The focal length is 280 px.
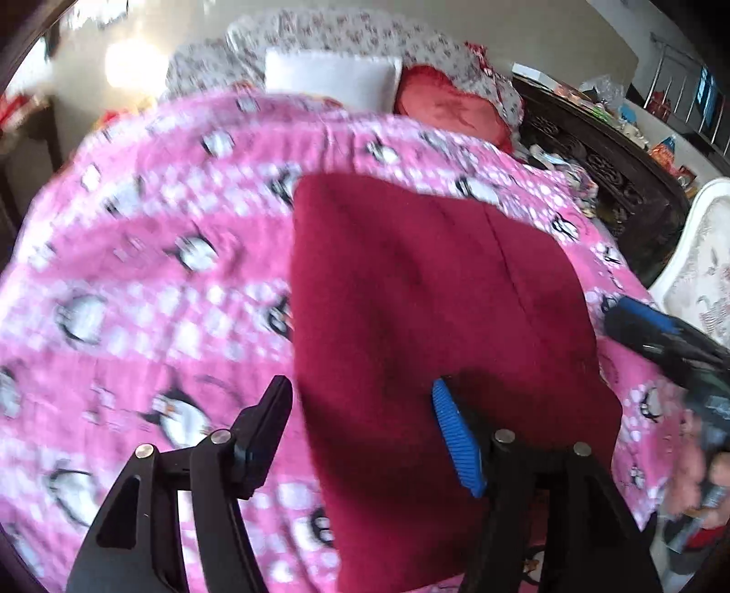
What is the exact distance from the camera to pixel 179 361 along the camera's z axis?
0.501 feet

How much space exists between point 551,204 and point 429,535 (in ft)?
1.75

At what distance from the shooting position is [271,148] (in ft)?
0.81

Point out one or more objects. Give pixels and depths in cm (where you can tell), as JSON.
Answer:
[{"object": "pink penguin blanket", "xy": [151, 283], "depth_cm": 17.7}, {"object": "red cushion", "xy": [450, 110], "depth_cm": 67.4}, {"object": "dark carved cabinet", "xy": [607, 169]}, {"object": "white pillow", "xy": [333, 80], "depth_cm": 57.4}, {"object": "dark red garment", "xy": [438, 329], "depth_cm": 13.7}]

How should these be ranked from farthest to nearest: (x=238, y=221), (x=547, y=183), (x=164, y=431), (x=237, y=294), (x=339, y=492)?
1. (x=547, y=183)
2. (x=238, y=221)
3. (x=237, y=294)
4. (x=164, y=431)
5. (x=339, y=492)

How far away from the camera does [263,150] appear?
0.24m

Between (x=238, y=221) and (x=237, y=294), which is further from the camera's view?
(x=238, y=221)

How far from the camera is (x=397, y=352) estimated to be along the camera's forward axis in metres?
0.13

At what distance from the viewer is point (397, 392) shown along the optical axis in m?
0.12

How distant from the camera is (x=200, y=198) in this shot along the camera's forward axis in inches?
8.76

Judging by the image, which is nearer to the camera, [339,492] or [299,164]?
[339,492]

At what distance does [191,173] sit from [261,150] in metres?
0.08

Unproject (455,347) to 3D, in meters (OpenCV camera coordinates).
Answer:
(0.046, 0.020, 0.133)

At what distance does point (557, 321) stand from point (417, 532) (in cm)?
13.4

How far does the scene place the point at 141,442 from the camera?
115 mm

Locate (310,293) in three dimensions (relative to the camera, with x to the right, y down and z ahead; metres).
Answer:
(-0.026, -0.007, 0.138)

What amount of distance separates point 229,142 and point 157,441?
28.0 centimetres

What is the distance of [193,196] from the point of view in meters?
0.22
